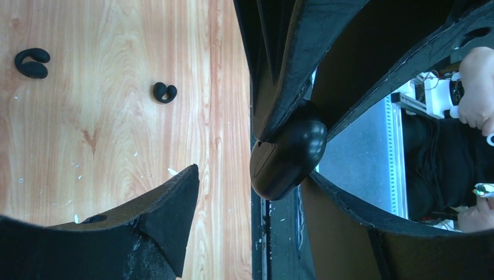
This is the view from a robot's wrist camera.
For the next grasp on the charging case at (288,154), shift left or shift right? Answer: right
